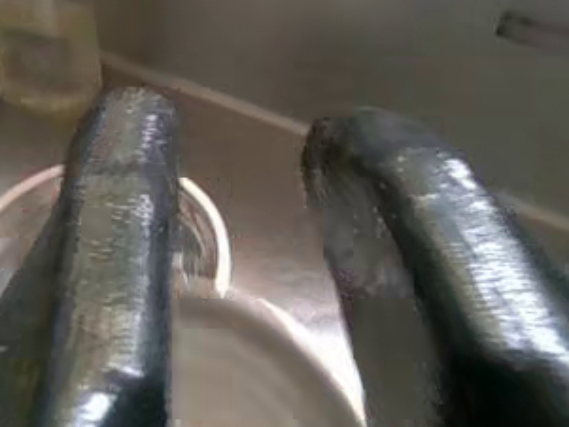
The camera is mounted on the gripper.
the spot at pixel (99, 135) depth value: 80 mm
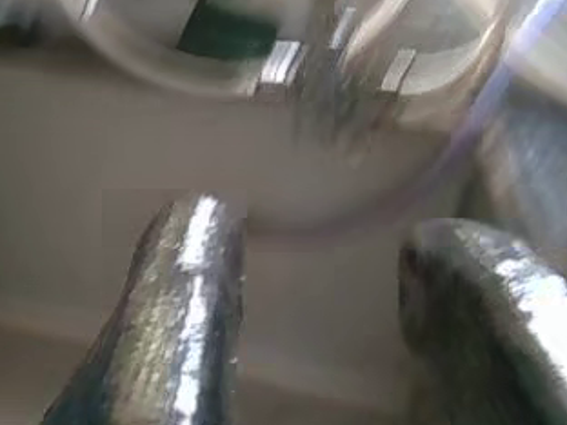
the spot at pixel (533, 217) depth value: 314 mm
